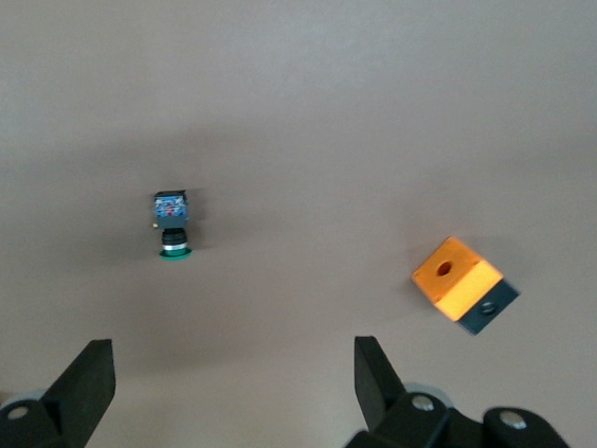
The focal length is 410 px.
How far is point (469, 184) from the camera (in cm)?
49.3
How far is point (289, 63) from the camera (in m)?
0.452
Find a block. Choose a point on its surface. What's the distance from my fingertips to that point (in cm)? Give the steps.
Where the fingertips would meet: at (234, 344), depth ≈ 16.4 cm
Block: at (457, 281), depth ≈ 44.8 cm
Ahead = object depth - fingertip depth = 44.8 - 16.4 = 28.4 cm
Right of the fingertips ≈ 22.6 cm
Down from the fingertips ≈ 3.4 cm
Straight-line distance = sqrt(ahead^2 + right^2 + down^2) = sqrt(28.4^2 + 22.6^2 + 3.4^2) = 36.5 cm
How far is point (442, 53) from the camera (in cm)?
45.2
